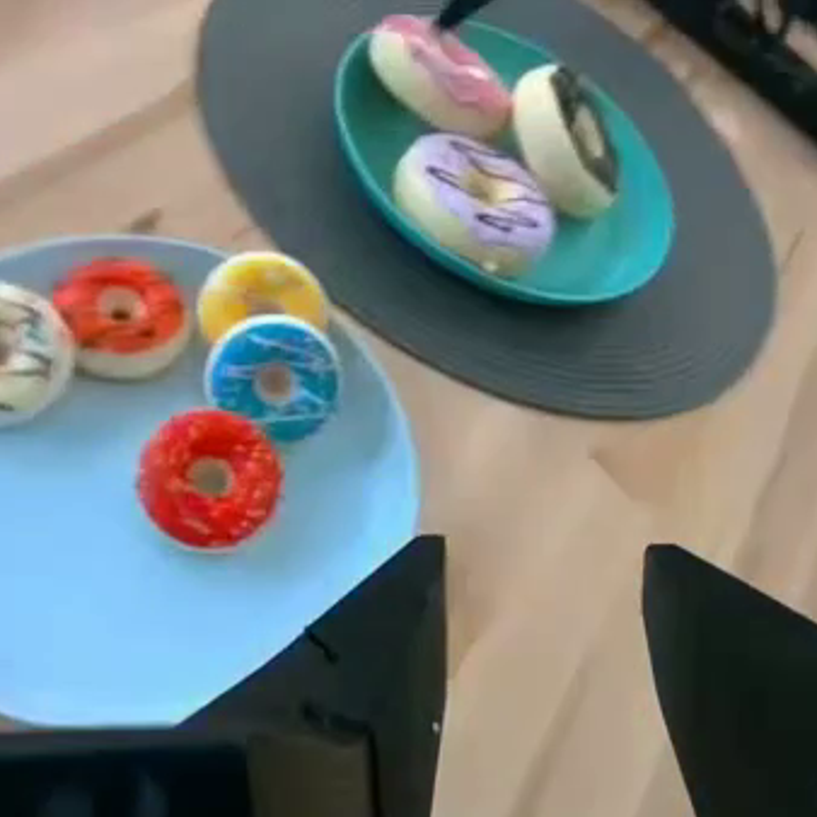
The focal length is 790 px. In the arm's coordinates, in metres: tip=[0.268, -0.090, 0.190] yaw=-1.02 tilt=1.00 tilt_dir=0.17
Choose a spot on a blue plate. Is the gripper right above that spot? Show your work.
Blue plate: at (83, 624)
Spot straight below the gripper: (223, 764)
Error right in the picture ≈ -0.050 m
Error up in the picture ≈ 0.037 m
Picture right, in the arm's axes = (cos(yaw), sin(yaw)) = (cos(-1.02), sin(-1.02)) = (0.523, -0.852)
Picture up, in the arm's axes = (-sin(yaw), cos(yaw)) = (0.852, 0.523)
Move = error right * picture right + error up * picture up = -0.050 * (0.523, -0.852) + 0.037 * (0.852, 0.523) = (0.005, 0.062) m
New position = tip + move = (0.268, -0.090) + (0.005, 0.062) = (0.273, -0.028) m
Distance to move = sqrt(0.005^2 + 0.062^2) = 0.062 m
Lined up (within 0.02 m)? 0.062 >= 0.02, so no
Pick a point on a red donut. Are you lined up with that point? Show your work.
Red donut: at (206, 487)
Spot straight below the gripper: (223, 764)
Error right in the picture ≈ -0.025 m
Error up in the picture ≈ 0.084 m
Picture right, in the arm's axes = (cos(yaw), sin(yaw)) = (cos(-1.02), sin(-1.02)) = (0.523, -0.852)
Picture up, in the arm's axes = (-sin(yaw), cos(yaw)) = (0.852, 0.523)
Move = error right * picture right + error up * picture up = -0.025 * (0.523, -0.852) + 0.084 * (0.852, 0.523) = (0.058, 0.065) m
New position = tip + move = (0.268, -0.090) + (0.058, 0.065) = (0.326, -0.025) m
Distance to move = sqrt(0.058^2 + 0.065^2) = 0.087 m
Lined up (within 0.02 m)? 0.087 >= 0.02, so no
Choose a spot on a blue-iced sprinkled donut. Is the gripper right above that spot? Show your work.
Blue-iced sprinkled donut: at (271, 368)
Spot straight below the gripper: (223, 764)
Error right in the picture ≈ -0.013 m (measured in the arm's xy plane; from this camera angle, the point appears right of the landing spot)
Error up in the picture ≈ 0.129 m
Picture right, in the arm's axes = (cos(yaw), sin(yaw)) = (cos(-1.02), sin(-1.02)) = (0.523, -0.852)
Picture up, in the arm's axes = (-sin(yaw), cos(yaw)) = (0.852, 0.523)
Move = error right * picture right + error up * picture up = -0.013 * (0.523, -0.852) + 0.129 * (0.852, 0.523) = (0.103, 0.079) m
New position = tip + move = (0.268, -0.090) + (0.103, 0.079) = (0.371, -0.011) m
Distance to move = sqrt(0.103^2 + 0.079^2) = 0.130 m
Lined up (within 0.02 m)? 0.130 >= 0.02, so no
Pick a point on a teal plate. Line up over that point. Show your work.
Teal plate: at (605, 257)
Spot straight below the gripper: (223, 764)
Error right in the picture ≈ 0.156 m
Error up in the picture ≈ 0.270 m
Picture right, in the arm's axes = (cos(yaw), sin(yaw)) = (cos(-1.02), sin(-1.02)) = (0.523, -0.852)
Picture up, in the arm's axes = (-sin(yaw), cos(yaw)) = (0.852, 0.523)
Move = error right * picture right + error up * picture up = 0.156 * (0.523, -0.852) + 0.270 * (0.852, 0.523) = (0.312, 0.008) m
New position = tip + move = (0.268, -0.090) + (0.312, 0.008) = (0.580, -0.082) m
Distance to move = sqrt(0.312^2 + 0.008^2) = 0.312 m
Already lined up (within 0.02 m)? 0.312 >= 0.02, so no
